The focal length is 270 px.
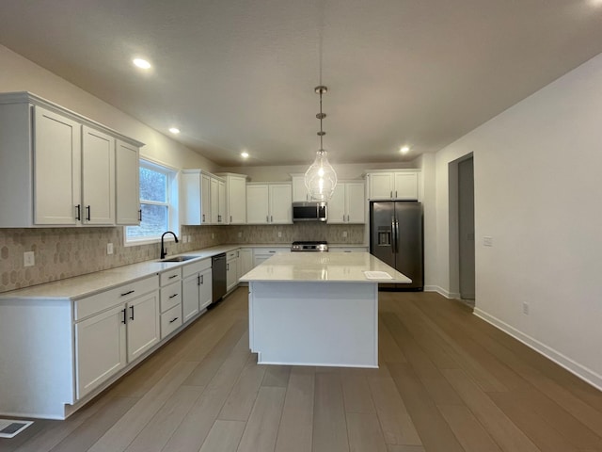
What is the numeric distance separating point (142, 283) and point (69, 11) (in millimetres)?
2084

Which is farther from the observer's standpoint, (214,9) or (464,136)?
(464,136)

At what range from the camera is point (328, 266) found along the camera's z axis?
2.91 metres

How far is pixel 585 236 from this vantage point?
2332 millimetres

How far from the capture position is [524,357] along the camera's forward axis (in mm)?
2689

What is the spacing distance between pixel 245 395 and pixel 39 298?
5.25ft

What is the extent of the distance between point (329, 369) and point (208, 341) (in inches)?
57.2

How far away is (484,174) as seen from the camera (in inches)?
144

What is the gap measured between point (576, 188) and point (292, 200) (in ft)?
13.9

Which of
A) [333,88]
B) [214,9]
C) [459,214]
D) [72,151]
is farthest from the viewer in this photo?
[459,214]

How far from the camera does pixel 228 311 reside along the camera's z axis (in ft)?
13.7

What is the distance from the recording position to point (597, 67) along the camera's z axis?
2201 mm

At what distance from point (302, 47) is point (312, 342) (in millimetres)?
2496

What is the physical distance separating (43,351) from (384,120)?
3.93 meters

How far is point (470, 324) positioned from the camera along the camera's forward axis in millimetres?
3537

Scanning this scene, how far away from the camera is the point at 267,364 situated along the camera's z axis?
8.52ft

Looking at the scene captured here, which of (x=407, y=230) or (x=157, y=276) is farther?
(x=407, y=230)

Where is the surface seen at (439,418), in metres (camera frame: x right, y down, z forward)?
(0.94, 1.31, 1.86)

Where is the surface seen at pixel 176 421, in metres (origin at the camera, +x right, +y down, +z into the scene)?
(-0.85, 1.32, 1.86)

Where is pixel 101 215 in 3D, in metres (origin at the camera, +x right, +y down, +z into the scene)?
(-1.81, -0.10, 2.49)

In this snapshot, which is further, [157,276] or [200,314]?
[200,314]

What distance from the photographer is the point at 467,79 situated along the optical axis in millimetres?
2482

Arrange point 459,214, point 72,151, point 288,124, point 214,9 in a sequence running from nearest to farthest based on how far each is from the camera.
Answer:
point 214,9
point 72,151
point 288,124
point 459,214
